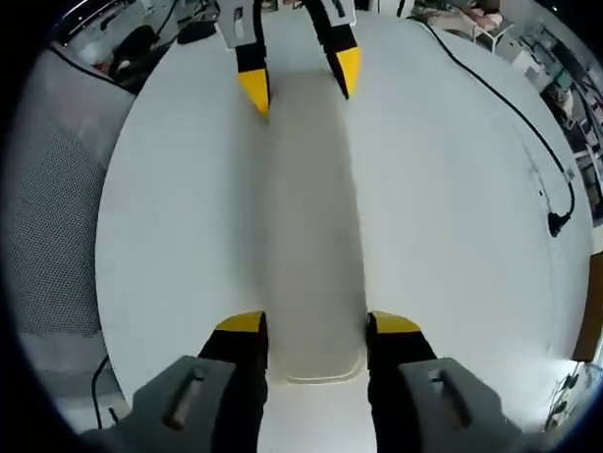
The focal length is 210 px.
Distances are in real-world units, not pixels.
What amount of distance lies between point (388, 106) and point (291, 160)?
129 mm

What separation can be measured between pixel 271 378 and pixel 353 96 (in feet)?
0.835

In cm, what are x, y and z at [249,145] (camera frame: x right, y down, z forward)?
(-4.4, -6.7, 16.2)

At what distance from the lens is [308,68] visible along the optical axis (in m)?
0.188

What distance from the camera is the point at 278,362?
0.309ft

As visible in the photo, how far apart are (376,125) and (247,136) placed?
115 millimetres

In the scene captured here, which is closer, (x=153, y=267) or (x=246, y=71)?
(x=246, y=71)

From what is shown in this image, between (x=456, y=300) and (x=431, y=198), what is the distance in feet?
0.283

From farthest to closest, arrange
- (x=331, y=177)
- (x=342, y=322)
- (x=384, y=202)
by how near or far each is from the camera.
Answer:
(x=384, y=202) → (x=331, y=177) → (x=342, y=322)

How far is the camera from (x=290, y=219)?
0.118 metres

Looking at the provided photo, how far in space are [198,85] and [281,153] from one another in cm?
18.4

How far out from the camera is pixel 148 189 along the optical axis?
15.8cm

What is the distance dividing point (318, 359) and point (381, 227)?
0.097m

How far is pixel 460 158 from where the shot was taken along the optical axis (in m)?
0.154

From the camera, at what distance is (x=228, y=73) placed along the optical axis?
19.4 cm

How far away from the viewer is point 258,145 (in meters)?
0.161

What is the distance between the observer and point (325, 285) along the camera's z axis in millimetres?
106

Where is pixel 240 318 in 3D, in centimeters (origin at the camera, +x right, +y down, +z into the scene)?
(-3.1, 4.7, 9.5)

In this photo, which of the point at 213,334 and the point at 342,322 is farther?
the point at 342,322

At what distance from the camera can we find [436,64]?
19.9 centimetres

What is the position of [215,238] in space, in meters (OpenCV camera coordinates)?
(-0.063, 0.009, 0.144)

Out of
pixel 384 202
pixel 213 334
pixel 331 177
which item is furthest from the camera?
pixel 384 202

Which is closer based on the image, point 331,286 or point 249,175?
point 331,286
